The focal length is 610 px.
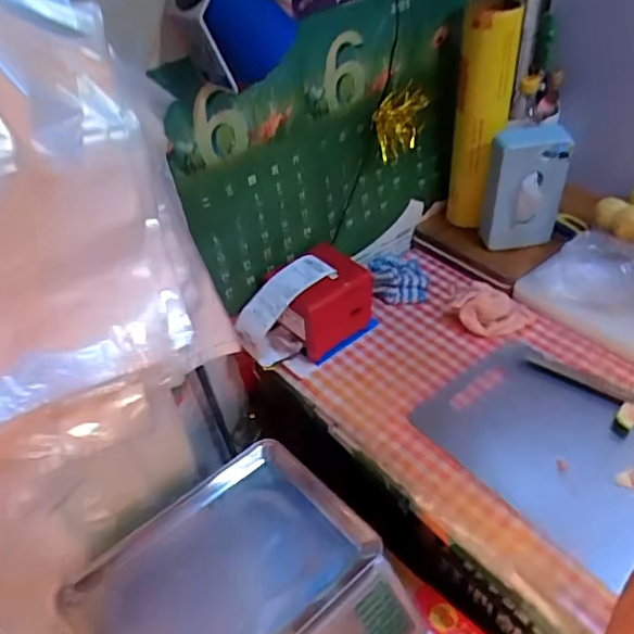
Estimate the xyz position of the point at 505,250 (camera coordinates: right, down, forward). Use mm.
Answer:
(320, -113, 1033)

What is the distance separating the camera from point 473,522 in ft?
2.353

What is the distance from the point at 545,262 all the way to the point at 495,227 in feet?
0.329

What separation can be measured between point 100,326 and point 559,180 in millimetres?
785

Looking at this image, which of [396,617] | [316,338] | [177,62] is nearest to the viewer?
[177,62]

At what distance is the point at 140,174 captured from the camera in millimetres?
470

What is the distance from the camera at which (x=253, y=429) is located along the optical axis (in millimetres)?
1038

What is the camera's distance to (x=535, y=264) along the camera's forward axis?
103.0 cm

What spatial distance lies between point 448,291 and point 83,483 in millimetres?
633

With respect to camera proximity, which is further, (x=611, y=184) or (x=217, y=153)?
(x=611, y=184)

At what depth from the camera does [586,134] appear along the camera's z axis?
41.12 inches

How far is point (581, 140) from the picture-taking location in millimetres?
1045

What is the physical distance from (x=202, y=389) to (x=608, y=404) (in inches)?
23.00

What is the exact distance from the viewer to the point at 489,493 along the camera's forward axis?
0.739 m

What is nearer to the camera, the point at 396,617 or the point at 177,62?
the point at 177,62

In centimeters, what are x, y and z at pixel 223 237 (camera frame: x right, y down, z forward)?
(-13.0, -11.0, 84.2)

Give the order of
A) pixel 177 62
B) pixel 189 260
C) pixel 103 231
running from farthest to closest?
pixel 177 62 > pixel 189 260 > pixel 103 231

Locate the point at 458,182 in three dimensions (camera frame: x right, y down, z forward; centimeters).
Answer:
(24.6, -23.2, 105.4)

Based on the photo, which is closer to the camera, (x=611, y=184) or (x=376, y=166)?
(x=376, y=166)

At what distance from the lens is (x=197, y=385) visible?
931mm

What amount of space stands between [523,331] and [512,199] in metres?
0.211

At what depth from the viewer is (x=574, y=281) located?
0.956m

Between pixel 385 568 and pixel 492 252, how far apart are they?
1.800 feet
